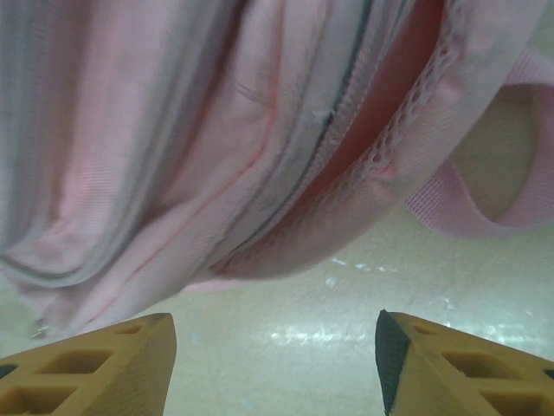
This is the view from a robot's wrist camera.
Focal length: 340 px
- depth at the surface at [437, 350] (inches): 3
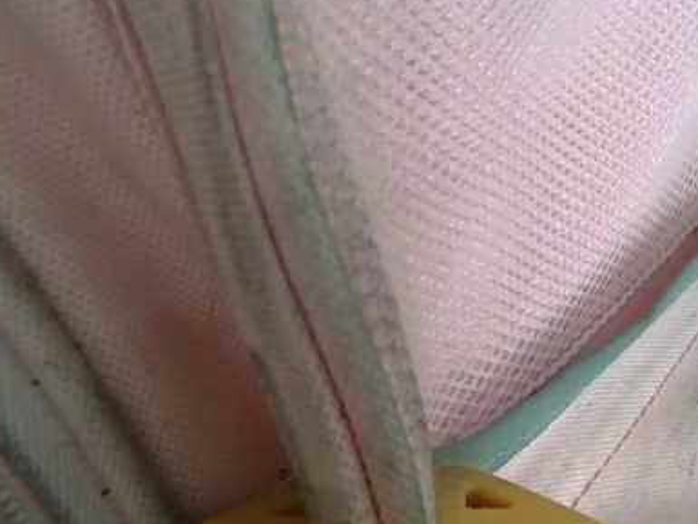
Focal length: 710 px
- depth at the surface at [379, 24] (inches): 3
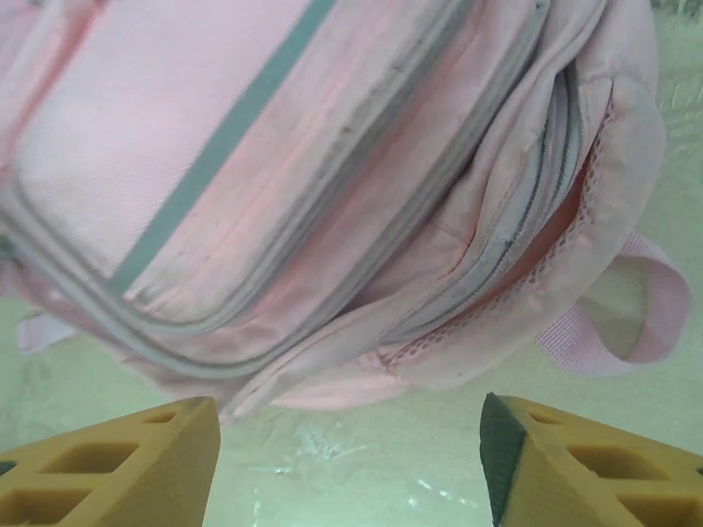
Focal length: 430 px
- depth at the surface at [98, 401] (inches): 11
